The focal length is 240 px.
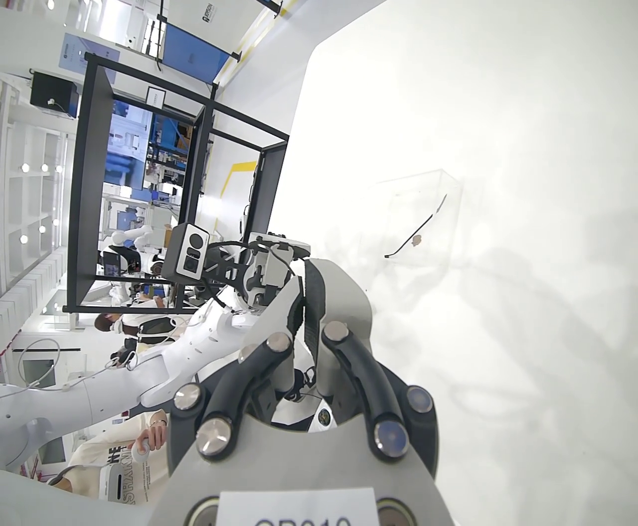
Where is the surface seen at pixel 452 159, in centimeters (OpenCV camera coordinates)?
(15.9, -11.4, 26.0)

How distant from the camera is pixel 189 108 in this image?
2.784 meters

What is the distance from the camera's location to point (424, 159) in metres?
0.288

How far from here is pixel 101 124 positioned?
71.6 centimetres

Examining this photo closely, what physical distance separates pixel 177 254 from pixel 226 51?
3536 mm

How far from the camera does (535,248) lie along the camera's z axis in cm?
19.3

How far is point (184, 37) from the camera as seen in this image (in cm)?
239.5

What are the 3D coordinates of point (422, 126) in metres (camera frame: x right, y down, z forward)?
(0.142, -0.172, 0.295)

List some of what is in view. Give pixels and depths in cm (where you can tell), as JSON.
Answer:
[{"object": "thin black strip", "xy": [413, 233], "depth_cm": 28.9}, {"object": "clear box", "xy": [449, 190]}]

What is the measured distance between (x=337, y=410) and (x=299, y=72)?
217.6 cm

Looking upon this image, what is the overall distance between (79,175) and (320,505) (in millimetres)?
928

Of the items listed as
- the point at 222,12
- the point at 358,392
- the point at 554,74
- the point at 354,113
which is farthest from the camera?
the point at 222,12

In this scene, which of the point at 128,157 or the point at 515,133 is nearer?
the point at 515,133

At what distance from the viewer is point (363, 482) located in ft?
0.160

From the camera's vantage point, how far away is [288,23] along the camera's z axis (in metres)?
1.961

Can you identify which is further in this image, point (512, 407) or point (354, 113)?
point (354, 113)

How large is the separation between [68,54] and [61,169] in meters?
1.645

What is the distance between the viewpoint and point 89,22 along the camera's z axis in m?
2.854
